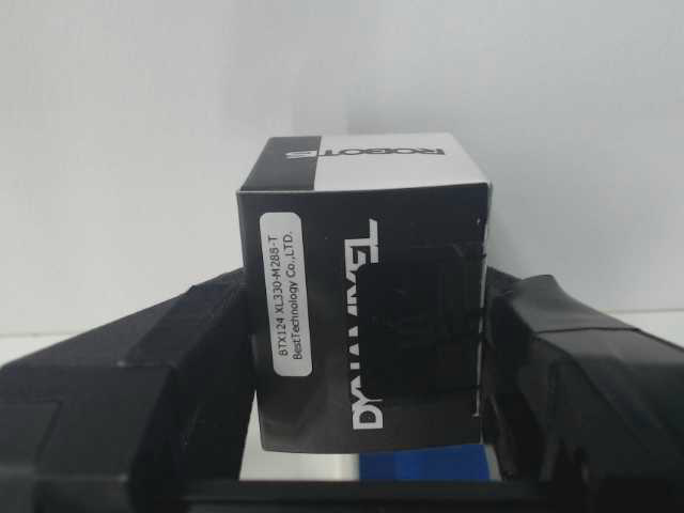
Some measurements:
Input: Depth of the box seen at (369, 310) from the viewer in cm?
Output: 13.3 centimeters
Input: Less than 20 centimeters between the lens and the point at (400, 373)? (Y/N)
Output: Y
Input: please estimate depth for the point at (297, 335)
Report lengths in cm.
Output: 13.6 centimeters
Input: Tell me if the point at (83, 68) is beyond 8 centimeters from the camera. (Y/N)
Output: Y
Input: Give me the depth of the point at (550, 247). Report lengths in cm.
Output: 20.1 centimeters
